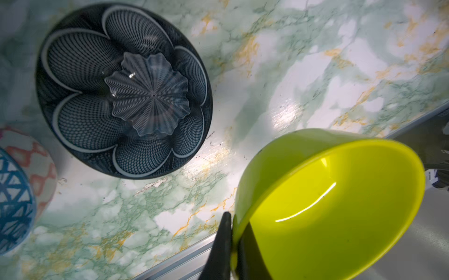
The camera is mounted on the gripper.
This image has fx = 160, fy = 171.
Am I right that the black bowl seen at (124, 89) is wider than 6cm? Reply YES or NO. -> YES.
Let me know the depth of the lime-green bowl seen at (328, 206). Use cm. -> 13.1cm.
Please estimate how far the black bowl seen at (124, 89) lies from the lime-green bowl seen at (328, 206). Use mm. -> 205mm.
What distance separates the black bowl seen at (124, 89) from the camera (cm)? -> 14.7cm.
